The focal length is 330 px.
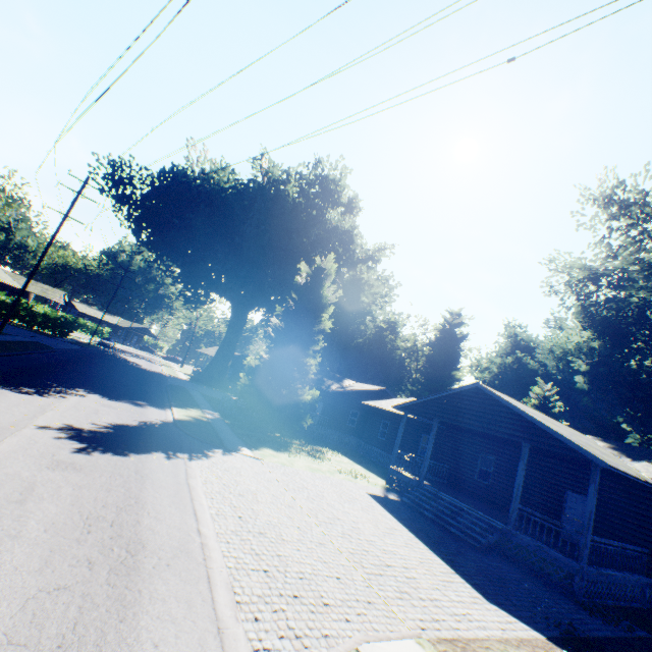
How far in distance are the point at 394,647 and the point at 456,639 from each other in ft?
6.25

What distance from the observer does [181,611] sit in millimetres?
4508

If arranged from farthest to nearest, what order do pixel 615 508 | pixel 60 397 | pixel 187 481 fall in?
pixel 615 508 → pixel 60 397 → pixel 187 481

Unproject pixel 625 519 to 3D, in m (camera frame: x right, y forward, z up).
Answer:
(12.85, 14.01, -8.30)

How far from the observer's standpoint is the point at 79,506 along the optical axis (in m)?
6.15

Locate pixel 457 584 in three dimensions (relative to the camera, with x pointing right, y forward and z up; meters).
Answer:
(3.53, 8.72, -6.91)

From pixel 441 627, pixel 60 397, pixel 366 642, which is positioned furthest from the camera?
pixel 60 397

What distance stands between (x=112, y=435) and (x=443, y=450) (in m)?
20.1

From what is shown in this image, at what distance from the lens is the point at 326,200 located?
5325 cm

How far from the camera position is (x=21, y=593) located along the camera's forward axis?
3943 millimetres

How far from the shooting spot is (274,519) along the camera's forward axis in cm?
858

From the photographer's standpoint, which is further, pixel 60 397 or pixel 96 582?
pixel 60 397

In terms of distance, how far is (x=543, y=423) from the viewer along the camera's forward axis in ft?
42.5

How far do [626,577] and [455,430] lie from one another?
36.5 ft

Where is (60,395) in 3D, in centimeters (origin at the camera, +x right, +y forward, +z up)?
(-1108, 1361, -291)

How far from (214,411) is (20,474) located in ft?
58.5

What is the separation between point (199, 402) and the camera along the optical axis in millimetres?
25438

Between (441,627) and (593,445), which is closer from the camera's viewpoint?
(441,627)

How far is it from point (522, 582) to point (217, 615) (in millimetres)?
10833

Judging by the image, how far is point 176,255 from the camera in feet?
127

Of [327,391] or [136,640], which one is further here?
[327,391]

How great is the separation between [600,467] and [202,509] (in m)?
13.2

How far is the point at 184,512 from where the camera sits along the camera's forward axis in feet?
24.0
